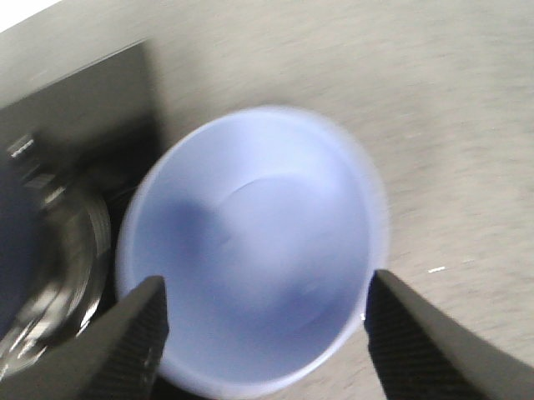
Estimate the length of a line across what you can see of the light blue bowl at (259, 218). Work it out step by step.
True span ≈ 15.2 cm
Opposite edges: (193, 132), (318, 365)
Apparent span = √((318 - 193)² + (365 - 132)²) = 264 px
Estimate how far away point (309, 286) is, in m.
0.271
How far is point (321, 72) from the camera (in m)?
0.322
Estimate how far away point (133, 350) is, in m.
0.088
